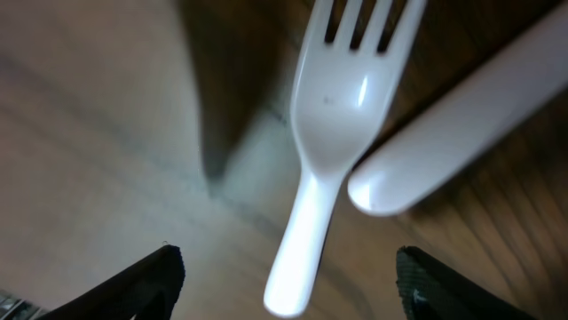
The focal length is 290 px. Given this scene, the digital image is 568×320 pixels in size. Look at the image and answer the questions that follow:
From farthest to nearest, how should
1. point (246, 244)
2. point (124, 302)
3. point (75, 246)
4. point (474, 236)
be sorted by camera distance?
point (75, 246) → point (246, 244) → point (474, 236) → point (124, 302)

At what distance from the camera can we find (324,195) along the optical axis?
99 millimetres

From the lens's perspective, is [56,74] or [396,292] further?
[396,292]

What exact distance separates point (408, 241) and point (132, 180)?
109 millimetres

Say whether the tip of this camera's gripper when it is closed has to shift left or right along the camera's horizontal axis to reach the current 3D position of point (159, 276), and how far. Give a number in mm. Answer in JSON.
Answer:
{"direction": "left", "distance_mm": 34}

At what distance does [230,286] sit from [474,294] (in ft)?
0.39

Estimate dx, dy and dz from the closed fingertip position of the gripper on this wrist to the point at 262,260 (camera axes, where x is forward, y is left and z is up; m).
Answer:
(0.037, 0.010, -0.012)

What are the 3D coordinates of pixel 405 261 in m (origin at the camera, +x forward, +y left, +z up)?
(0.091, -0.038, -0.032)

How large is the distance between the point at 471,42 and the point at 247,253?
0.370 feet

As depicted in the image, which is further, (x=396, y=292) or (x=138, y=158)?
(x=396, y=292)

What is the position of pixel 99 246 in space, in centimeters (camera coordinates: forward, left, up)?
(14.4, 9.3, -4.3)

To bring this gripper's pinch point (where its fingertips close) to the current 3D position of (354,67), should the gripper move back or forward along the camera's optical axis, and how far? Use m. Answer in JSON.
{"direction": "back", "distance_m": 0.022}

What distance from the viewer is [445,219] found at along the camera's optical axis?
0.10 m

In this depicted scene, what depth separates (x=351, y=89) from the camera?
0.253 feet

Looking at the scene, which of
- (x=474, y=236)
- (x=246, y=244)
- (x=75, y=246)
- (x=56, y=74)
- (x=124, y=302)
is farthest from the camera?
(x=75, y=246)

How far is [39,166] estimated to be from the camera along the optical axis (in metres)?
0.11

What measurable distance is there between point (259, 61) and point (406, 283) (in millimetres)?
79

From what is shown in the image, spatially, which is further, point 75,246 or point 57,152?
point 75,246

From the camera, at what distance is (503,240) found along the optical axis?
0.346 feet

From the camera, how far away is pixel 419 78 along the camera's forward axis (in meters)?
0.07

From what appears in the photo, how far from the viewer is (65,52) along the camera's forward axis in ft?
0.27

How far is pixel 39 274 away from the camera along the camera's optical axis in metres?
0.17

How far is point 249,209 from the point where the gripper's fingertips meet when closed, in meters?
0.03

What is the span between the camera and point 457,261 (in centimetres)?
11.6

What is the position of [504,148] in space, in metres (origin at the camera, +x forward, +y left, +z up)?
(0.082, -0.063, 0.004)

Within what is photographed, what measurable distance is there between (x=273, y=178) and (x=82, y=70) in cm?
6.6

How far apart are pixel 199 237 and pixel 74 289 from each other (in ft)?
0.38
